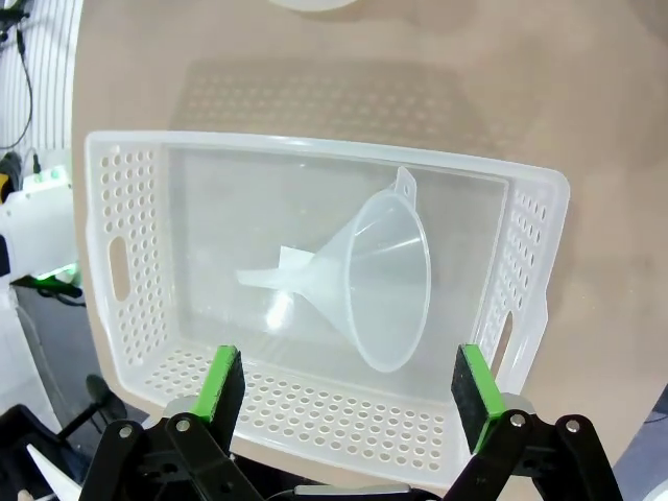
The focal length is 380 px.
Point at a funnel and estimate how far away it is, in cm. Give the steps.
Location: (376, 283)
Edge pixels: (331, 238), (409, 359)
Size in the image = √((409 − 331)² + (359 − 238)²) = 144 px
Physical size ≈ 10.9 cm
Distance = focal length × physical size / size in the image = 380 × 10.9 / 144 = 28.8 cm
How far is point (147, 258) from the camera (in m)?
0.29
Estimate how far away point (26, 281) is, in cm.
44.6
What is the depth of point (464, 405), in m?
0.12
